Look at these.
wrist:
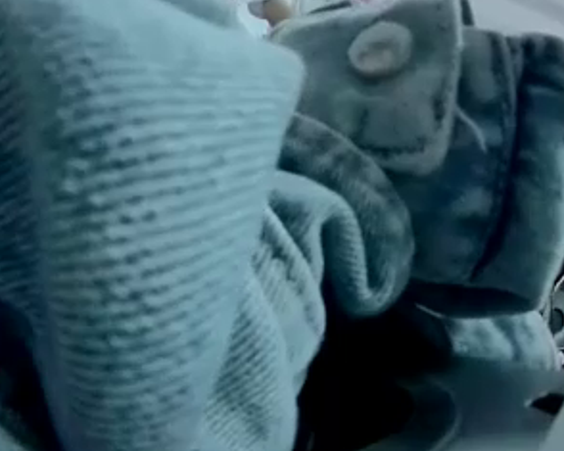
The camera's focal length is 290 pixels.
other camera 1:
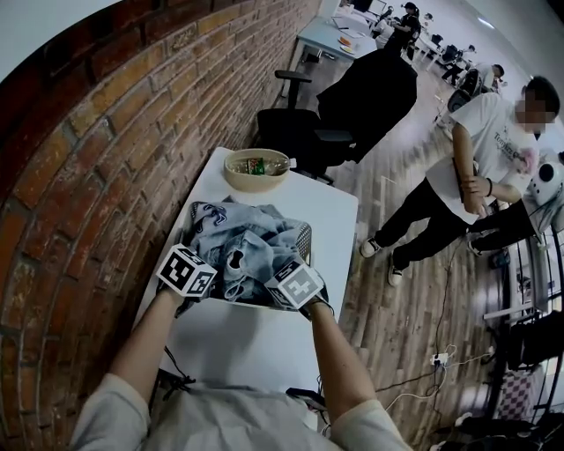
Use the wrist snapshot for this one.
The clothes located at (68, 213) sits 4 centimeters from the camera.
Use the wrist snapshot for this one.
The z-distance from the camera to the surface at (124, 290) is 4 centimeters.
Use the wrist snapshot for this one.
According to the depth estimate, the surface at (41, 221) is 4 centimeters from the camera.
